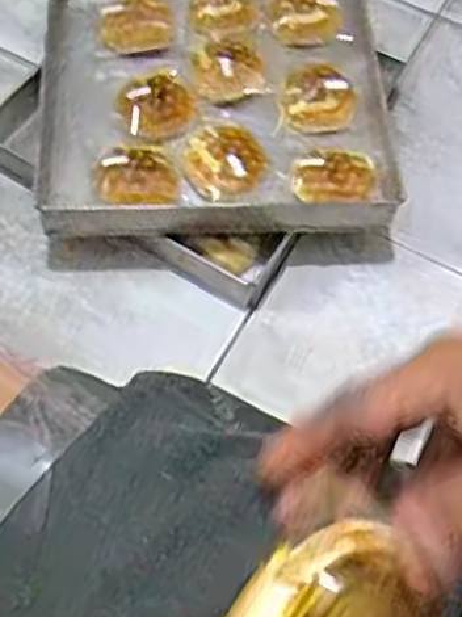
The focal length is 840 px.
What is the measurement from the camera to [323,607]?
312 millimetres

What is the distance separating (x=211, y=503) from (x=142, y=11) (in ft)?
2.98

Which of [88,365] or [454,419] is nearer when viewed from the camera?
[454,419]

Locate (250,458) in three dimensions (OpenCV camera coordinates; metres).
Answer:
(0.008, 0.067, 0.398)

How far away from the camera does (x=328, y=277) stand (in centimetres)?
105.2

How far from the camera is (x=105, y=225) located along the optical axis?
100.4 cm

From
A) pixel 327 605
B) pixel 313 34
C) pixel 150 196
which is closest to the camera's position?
pixel 327 605

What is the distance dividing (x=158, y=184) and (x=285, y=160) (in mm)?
172

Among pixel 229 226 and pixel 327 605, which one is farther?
pixel 229 226

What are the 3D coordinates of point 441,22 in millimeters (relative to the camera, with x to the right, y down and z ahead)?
(335, -453, 1299)

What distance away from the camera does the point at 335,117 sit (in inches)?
41.40

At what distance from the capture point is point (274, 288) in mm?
1029

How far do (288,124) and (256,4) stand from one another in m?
0.21

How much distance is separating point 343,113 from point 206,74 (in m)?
0.19

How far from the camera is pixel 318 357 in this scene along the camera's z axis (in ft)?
3.34

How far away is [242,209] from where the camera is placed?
97.1cm

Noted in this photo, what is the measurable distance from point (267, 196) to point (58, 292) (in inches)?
10.92

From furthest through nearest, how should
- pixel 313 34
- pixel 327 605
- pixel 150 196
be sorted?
pixel 313 34
pixel 150 196
pixel 327 605

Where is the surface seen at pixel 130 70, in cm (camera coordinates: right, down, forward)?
(-13.6, -32.0, 110.1)

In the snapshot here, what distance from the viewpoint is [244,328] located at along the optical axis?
101.7 centimetres

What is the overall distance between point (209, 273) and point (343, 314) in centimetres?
17.0

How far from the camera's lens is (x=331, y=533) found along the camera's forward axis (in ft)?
1.09

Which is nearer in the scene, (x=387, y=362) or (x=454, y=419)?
(x=454, y=419)
